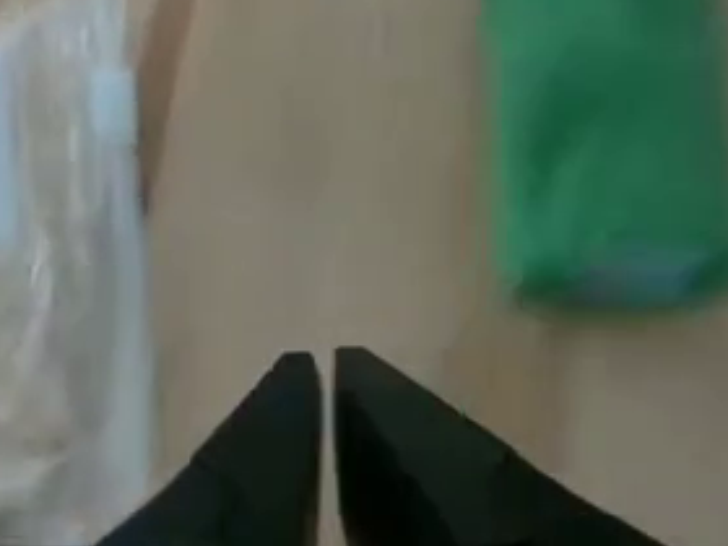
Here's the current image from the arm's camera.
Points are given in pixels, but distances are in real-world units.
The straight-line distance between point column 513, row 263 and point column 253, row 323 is 2.1 inches.
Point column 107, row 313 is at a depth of 6.8 inches.
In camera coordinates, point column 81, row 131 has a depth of 7.1 inches.
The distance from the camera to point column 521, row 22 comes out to 6.4 inches.
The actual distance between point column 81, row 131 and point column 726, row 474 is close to 5.9 inches.
